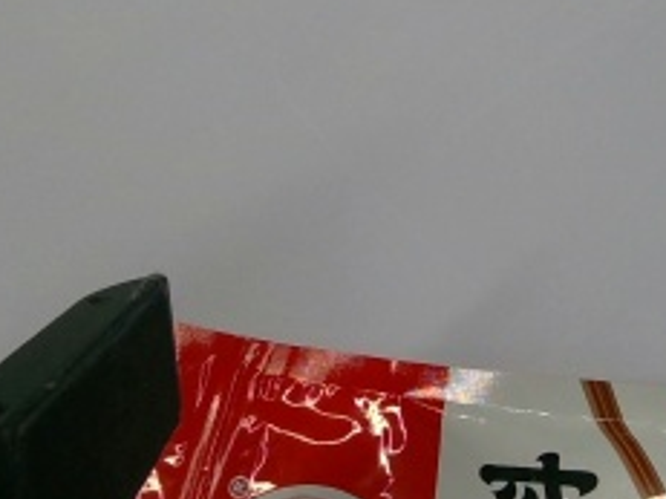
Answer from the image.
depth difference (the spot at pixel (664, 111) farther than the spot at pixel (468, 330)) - 4.0 centimeters
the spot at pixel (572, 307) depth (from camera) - 17.9 centimeters
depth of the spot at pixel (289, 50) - 26.5 centimeters
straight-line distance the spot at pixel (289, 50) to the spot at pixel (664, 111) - 14.9 centimeters
